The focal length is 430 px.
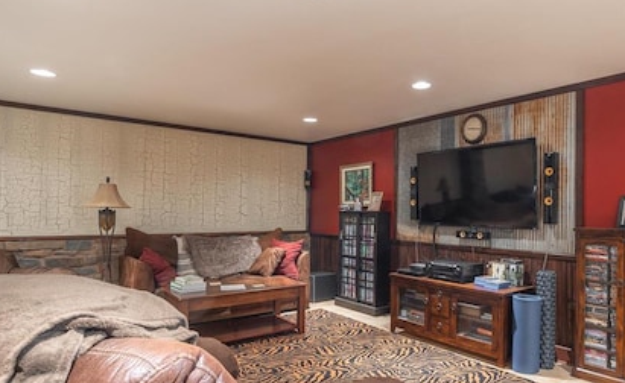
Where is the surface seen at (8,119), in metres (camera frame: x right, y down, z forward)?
(-2.96, -0.68, 4.85)

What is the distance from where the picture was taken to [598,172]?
125 inches

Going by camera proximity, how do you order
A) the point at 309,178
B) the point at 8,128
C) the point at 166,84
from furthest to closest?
the point at 309,178, the point at 8,128, the point at 166,84

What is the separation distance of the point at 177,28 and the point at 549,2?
2077 millimetres

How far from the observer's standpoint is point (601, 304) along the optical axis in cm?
284

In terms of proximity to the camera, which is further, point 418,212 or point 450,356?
point 418,212

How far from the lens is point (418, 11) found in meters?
2.36

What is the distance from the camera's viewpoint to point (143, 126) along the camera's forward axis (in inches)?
217

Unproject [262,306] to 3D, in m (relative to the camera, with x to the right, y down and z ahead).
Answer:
(-0.52, 1.25, 4.68)

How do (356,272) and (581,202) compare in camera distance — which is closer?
(581,202)

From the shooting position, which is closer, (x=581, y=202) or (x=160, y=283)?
(x=581, y=202)

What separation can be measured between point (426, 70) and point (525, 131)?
3.91 ft

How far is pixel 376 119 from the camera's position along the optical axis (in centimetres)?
497

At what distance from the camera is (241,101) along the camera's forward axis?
14.5 ft

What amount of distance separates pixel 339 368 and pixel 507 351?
135 centimetres

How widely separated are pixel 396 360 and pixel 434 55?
7.75ft

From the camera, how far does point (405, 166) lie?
5021mm

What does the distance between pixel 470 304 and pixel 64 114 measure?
4.61 m

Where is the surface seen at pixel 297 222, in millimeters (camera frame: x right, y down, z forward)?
(-193, 491, 6578)

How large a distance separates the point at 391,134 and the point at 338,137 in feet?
3.56

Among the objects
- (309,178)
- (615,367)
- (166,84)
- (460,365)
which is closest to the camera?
(615,367)

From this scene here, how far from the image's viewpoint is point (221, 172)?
597 cm

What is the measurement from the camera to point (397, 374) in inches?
121
